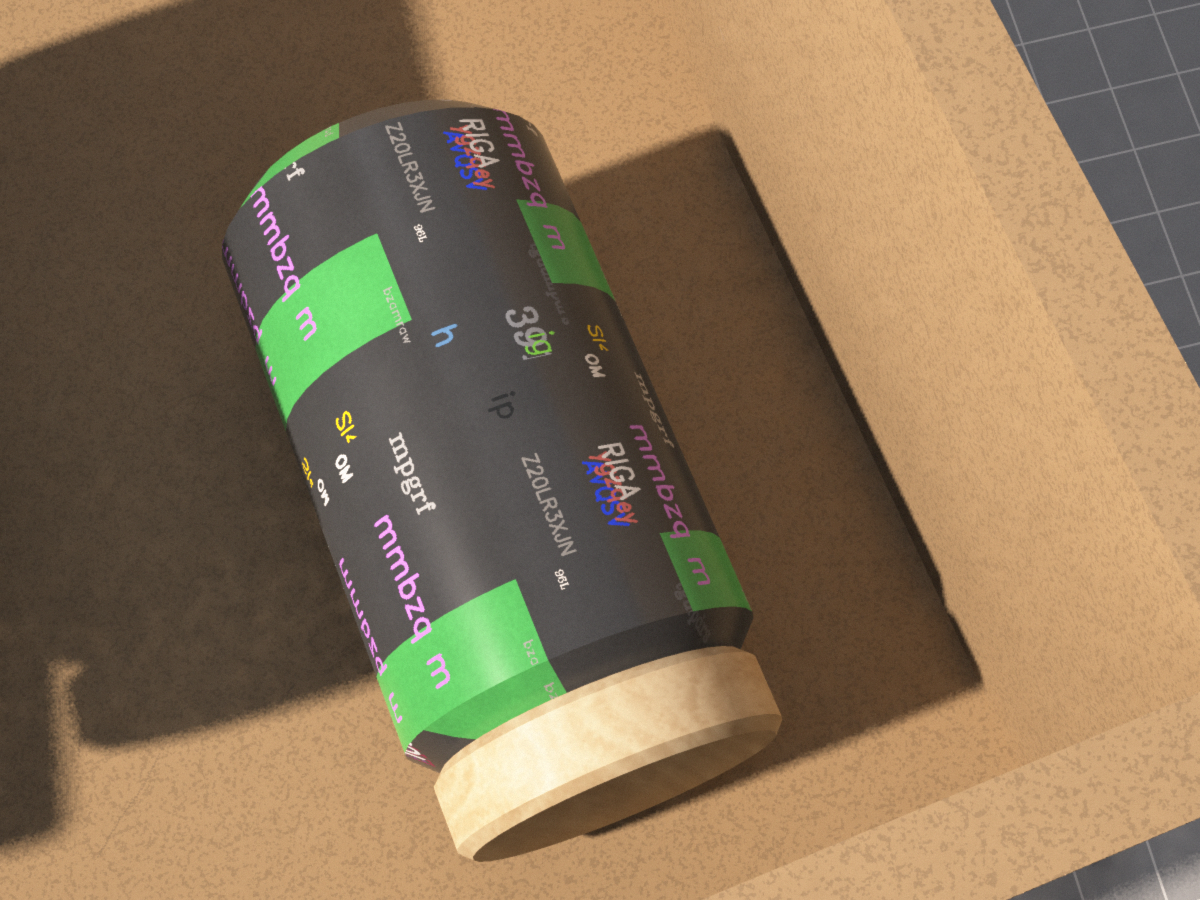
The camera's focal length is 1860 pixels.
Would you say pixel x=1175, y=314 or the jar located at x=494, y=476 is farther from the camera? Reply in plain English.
Pixel x=1175, y=314 is the farther one.
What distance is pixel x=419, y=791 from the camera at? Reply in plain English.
It's roughly 13.5 inches from the lens.
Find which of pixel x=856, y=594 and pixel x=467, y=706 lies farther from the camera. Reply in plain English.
Pixel x=856, y=594, it's more distant.
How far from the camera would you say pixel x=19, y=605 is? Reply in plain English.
14.0 inches or so.
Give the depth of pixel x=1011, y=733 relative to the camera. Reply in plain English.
13.4 inches from the camera.
